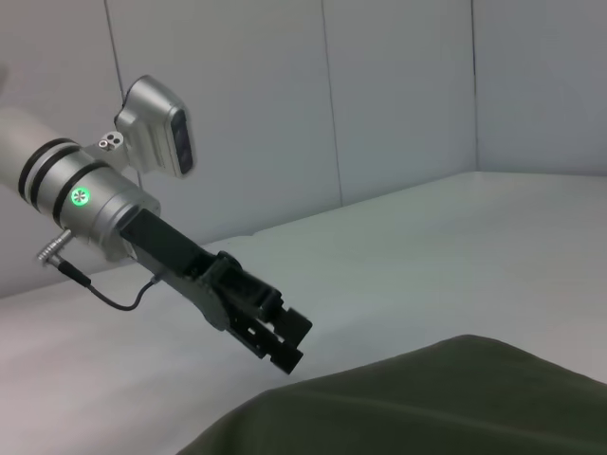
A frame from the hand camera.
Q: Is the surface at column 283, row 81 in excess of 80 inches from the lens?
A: No.
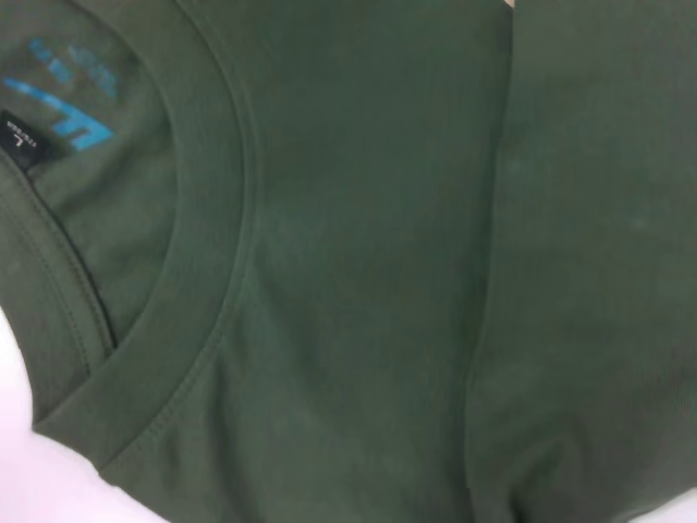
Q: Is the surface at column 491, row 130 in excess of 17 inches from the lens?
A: No.
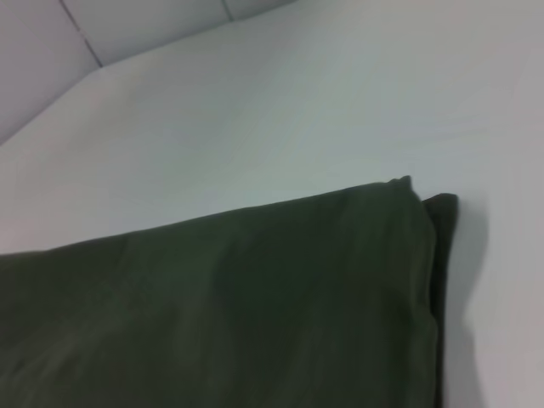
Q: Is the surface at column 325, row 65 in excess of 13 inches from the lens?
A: Yes.
